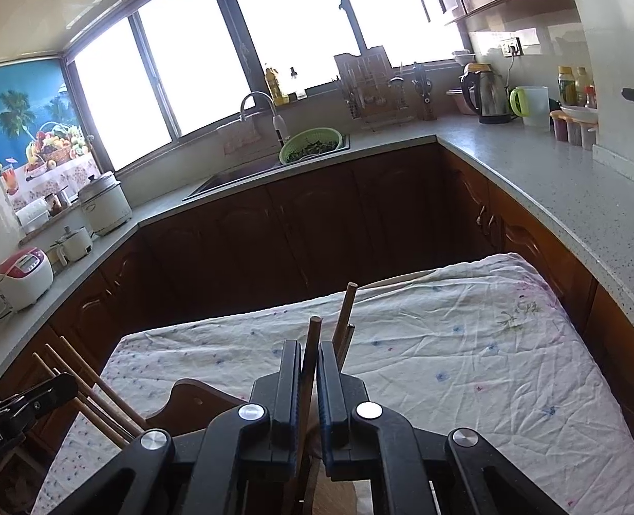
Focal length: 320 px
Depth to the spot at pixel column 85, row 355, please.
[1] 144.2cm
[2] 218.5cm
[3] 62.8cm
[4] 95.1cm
[4] 95.1cm
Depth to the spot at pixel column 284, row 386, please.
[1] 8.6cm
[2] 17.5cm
[1] 8.6cm
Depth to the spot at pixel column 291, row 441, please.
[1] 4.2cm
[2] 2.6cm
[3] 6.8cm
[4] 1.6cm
[3] 6.8cm
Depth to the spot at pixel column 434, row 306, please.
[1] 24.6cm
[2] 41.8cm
[2] 41.8cm
